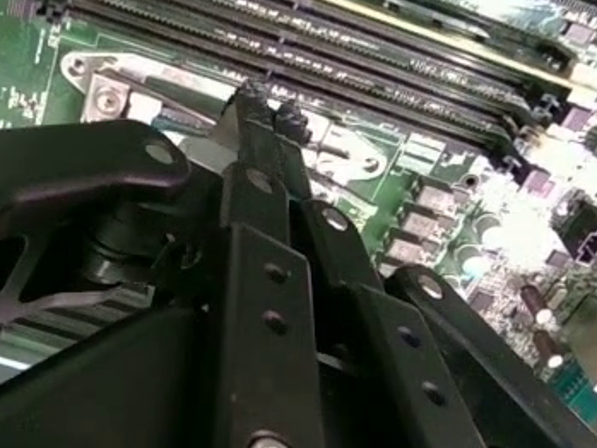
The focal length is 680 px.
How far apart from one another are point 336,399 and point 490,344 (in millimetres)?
39

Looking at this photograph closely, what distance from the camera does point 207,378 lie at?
2.87 inches

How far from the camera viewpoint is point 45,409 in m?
0.06

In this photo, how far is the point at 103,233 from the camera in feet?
0.34

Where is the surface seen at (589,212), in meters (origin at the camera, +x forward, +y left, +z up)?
(0.224, -0.089, 0.004)

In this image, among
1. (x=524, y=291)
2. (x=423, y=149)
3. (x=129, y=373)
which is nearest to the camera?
(x=129, y=373)

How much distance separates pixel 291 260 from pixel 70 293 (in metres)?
0.03

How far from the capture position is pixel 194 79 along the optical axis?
0.638ft

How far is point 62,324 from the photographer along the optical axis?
0.24 m

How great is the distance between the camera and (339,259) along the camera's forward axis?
0.11 metres

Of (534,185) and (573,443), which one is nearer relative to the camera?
(573,443)

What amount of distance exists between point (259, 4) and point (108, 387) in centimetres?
13.6

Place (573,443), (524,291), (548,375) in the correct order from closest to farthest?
(573,443)
(524,291)
(548,375)

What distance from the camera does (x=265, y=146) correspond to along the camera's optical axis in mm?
140

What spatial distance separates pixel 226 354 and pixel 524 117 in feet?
0.51

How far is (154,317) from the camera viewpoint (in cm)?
8.4

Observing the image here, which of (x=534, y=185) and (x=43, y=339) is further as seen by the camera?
(x=43, y=339)

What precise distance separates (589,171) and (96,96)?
152 millimetres

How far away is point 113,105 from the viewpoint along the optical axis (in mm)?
194

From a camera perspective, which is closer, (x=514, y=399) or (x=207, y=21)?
(x=514, y=399)

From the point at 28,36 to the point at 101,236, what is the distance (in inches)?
4.39

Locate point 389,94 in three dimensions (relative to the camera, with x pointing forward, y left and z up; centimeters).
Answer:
(20.1, -2.6, 3.8)

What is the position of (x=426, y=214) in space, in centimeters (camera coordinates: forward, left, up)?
(21.9, -3.9, 0.3)
